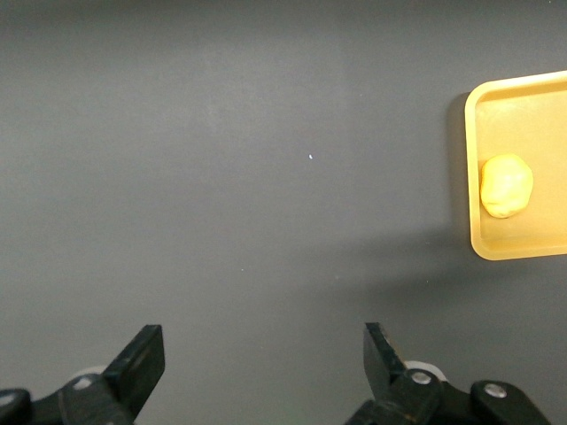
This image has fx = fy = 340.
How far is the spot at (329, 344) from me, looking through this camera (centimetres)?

Around 58.7 centimetres.

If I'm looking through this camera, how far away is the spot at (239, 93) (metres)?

Around 0.537 metres.

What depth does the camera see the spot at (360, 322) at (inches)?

Around 22.7 inches.

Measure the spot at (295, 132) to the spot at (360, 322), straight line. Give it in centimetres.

Around 33.2 centimetres.

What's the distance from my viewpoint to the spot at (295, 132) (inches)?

Around 21.2 inches.

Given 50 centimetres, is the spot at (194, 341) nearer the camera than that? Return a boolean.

False

